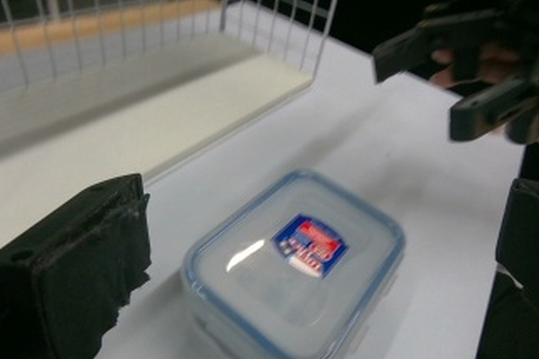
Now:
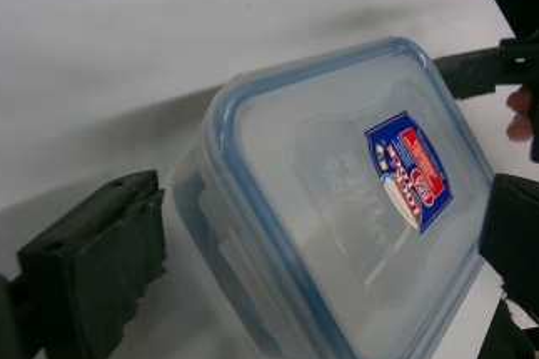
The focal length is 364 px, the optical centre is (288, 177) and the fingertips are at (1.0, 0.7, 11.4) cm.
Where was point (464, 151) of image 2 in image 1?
[358, 213]
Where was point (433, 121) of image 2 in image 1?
[324, 208]
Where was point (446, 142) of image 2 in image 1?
[338, 215]
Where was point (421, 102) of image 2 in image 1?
[312, 202]
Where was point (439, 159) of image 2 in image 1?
[333, 229]
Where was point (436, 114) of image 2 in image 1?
[326, 202]
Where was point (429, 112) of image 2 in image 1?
[320, 204]
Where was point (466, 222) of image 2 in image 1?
[365, 258]
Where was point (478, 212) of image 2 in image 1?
[376, 248]
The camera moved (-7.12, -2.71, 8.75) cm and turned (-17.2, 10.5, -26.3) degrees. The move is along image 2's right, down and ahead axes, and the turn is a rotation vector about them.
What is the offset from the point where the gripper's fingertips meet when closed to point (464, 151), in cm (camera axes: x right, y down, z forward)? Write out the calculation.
Same point in image 1: (358, 213)
Lens distortion: small
With the camera's turn undone = (358, 213) rotated by (17.2, -10.5, 26.3) degrees = (294, 119)
Parallax in x = 294 - 464 = -170 px
Pixels from centre = 294 - 288 = 6 px
Depth = (focal length * move right - pixels from centre * move ahead) / parallax = (364 * (-7.12) - 6 * 8.75) / (-170) = (-2591.68 - 52.5) / (-170) = -2644.18 / (-170) = 15.6 cm
Right of the camera = (x - centre x) * depth / focal length = (464 - 288) * 15.6 / 364 = 7.5 cm
Down from the camera = (y - centre y) * depth / focal length = (151 - 177) * 15.6 / 364 = -1.1 cm
From the fingertips = (right, down, depth) - fingertips = (7.5, -1.1, 15.6) - (1.0, 0.7, 11.4) = (6.5, -1.8, 4.2) cm
Is that point where the fingertips would close? no
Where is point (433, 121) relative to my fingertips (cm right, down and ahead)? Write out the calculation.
Same point in image 1: (324, 208)
Lens distortion: small
With the camera's turn undone = (324, 208) rotated by (17.2, -10.5, 26.3) degrees = (266, 99)
Parallax in x = 266 - 433 = -167 px
Pixels from centre = 266 - 288 = -22 px
Depth = (focal length * move right - pixels from centre * move ahead) / parallax = (364 * (-7.12) - (-22) * 8.75) / (-167) = (-2591.68 - (-192.5)) / (-167) = -2399.18 / (-167) = 14.4 cm
Right of the camera = (x - centre x) * depth / focal length = (433 - 288) * 14.4 / 364 = 5.7 cm
Down from the camera = (y - centre y) * depth / focal length = (121 - 177) * 14.4 / 364 = -2.2 cm
From the fingertips = (right, down, depth) - fingertips = (5.7, -2.2, 14.4) - (1.0, 0.7, 11.4) = (4.7, -2.9, 3.0) cm
Is that point where the fingertips would close? no
